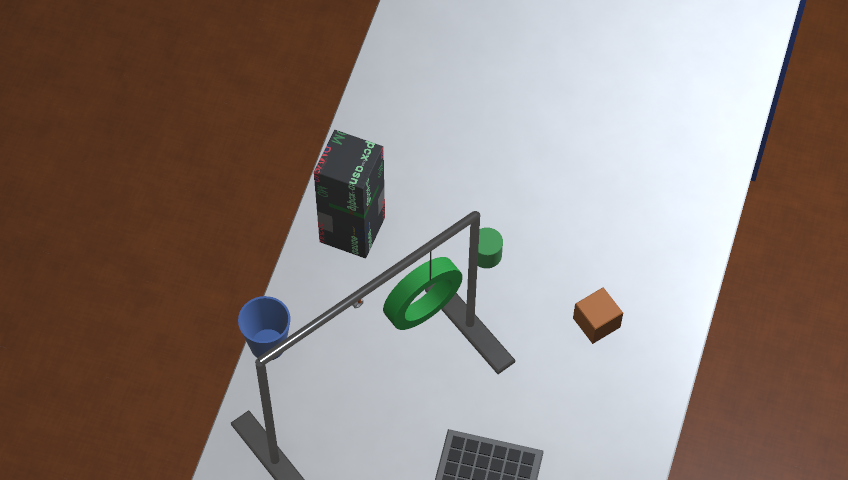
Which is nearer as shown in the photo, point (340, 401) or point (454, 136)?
point (340, 401)

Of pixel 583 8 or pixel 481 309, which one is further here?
pixel 583 8

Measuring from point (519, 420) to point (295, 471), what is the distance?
12.07 inches

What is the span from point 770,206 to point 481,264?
3.699 feet

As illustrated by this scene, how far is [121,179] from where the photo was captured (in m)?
3.909

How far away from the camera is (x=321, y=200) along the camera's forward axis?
282.9 cm

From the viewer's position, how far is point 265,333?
9.410 ft

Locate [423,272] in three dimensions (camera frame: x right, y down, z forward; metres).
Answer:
(-0.001, 0.041, 2.665)

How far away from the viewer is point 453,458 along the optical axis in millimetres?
2768

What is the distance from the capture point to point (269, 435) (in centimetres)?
268.5

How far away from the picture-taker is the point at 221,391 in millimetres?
3705

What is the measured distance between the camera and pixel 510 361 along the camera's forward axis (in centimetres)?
284.1

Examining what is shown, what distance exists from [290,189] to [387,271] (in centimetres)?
136.4

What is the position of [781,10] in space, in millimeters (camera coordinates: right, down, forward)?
(531, -341, 3129)

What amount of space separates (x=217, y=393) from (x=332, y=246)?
2.772 ft

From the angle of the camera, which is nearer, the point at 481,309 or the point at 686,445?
the point at 481,309

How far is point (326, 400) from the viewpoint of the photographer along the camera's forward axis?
2826mm

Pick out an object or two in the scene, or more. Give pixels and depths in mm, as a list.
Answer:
- block [597, 315]: 2835 mm
